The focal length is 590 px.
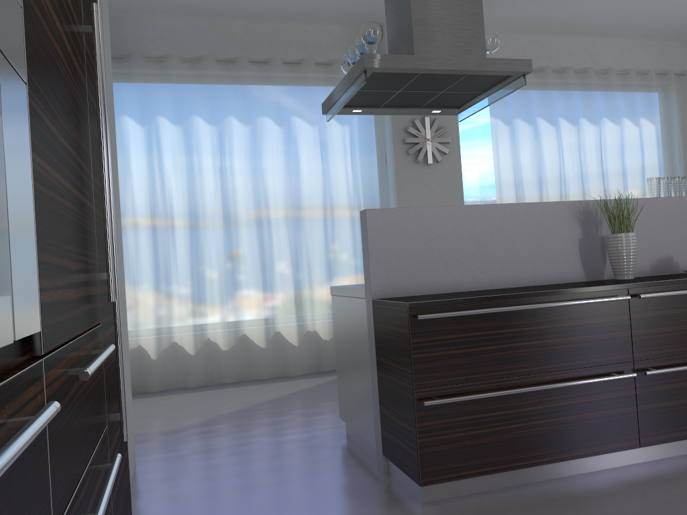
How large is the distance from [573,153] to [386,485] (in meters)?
5.13

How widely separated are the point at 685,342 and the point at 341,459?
1.81 m

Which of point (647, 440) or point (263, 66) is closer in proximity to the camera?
point (647, 440)

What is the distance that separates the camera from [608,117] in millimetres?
6892

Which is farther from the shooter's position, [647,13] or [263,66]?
[647,13]

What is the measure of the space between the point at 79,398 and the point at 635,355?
243 centimetres

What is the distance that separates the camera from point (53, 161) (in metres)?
1.19

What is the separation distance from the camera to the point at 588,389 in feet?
8.83

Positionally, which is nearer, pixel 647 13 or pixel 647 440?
pixel 647 440

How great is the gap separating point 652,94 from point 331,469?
6.21 meters

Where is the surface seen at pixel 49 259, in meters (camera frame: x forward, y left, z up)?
(1.10, 0.54, 0.00)

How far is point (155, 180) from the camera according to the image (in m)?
5.50

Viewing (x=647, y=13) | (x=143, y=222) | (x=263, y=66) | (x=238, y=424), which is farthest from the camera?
(x=647, y=13)

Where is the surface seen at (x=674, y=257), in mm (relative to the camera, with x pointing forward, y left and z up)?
(3429, -1908, -2)

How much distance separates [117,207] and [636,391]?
2778 mm

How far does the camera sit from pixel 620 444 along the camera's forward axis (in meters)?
2.73

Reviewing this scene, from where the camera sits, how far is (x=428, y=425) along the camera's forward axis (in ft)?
8.13

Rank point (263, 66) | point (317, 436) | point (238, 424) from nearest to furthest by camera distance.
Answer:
1. point (317, 436)
2. point (238, 424)
3. point (263, 66)

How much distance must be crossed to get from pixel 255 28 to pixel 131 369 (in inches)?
137

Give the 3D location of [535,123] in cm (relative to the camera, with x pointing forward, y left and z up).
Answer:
(662, -214, 149)

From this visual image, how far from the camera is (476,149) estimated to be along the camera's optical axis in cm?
663

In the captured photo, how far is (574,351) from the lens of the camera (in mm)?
2678

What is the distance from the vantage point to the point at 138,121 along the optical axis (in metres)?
5.45
